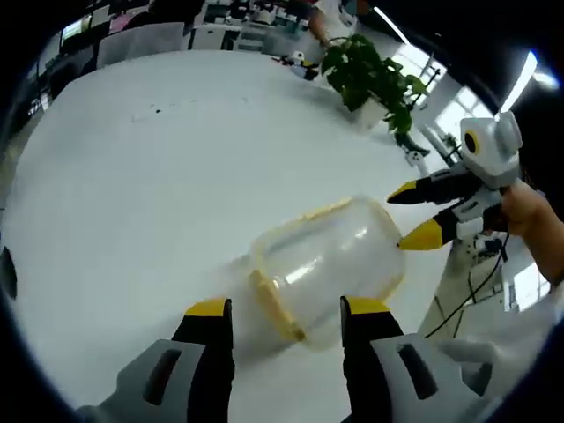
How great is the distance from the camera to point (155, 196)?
0.193 meters

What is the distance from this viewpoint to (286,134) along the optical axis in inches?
13.90

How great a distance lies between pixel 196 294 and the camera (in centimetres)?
16.1

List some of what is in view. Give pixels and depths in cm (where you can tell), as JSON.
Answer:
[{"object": "clear container", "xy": [328, 264]}, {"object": "white table", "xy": [159, 176], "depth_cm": 20.7}]

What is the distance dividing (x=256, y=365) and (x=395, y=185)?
48.2cm

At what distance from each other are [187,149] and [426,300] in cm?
52.2

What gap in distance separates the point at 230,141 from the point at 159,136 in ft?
0.418

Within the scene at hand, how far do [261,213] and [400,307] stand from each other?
0.274 m

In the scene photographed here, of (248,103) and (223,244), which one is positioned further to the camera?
(248,103)

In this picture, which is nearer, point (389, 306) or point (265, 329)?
point (265, 329)

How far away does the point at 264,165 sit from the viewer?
285mm

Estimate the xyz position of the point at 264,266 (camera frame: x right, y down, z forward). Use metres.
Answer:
(-0.017, 0.042, 0.140)

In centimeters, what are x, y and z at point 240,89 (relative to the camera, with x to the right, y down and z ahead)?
(-12.1, -31.9, 39.8)

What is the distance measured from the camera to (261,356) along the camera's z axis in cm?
15.0

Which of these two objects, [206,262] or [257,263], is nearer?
[257,263]

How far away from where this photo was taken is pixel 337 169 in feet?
1.160

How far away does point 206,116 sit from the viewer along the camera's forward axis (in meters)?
0.298

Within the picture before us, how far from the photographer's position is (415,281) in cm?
28.5
